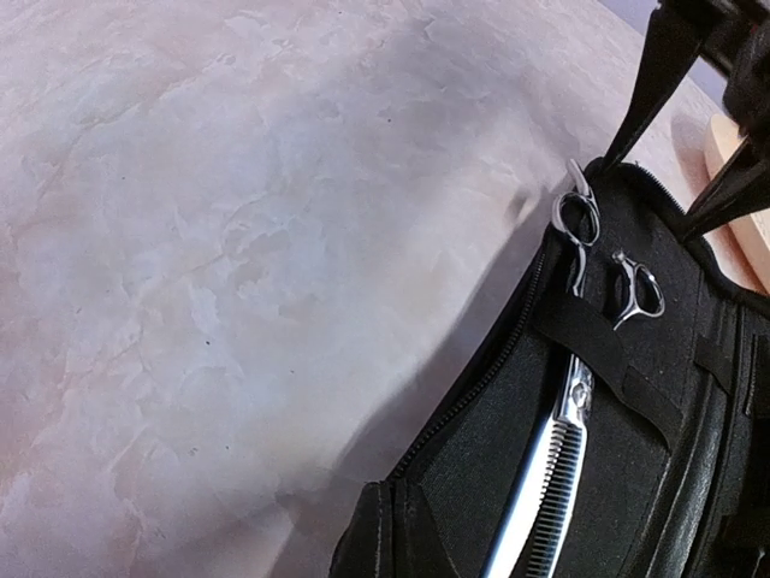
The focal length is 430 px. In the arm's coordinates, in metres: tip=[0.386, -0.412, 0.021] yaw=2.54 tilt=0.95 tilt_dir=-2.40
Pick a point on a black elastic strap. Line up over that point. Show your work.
Black elastic strap: pixel (710, 358)
Spot straight below the gripper: (377, 499)
Offset right in the picture ≈ 0.159 m
Offset up in the picture ≈ 0.042 m
Picture right, in the arm's axes = (cos(yaw), sin(yaw)) = (cos(2.54), sin(2.54)) = (-0.824, 0.566)
Picture up, in the arm's axes = (-sin(yaw), cos(yaw)) = (-0.566, -0.824)
Move = offset right · picture right + offset up · picture up = 0.159 · (-0.824, 0.566) + 0.042 · (-0.566, -0.824) = (-0.155, 0.055) m
New position = tip + move = (0.386, -0.412) + (-0.155, 0.055) = (0.231, -0.357) m
Distance to move = √((-0.155)² + 0.055²) = 0.164 m
Already lined up (within 0.02 m)? 0.164 ≥ 0.02, so no
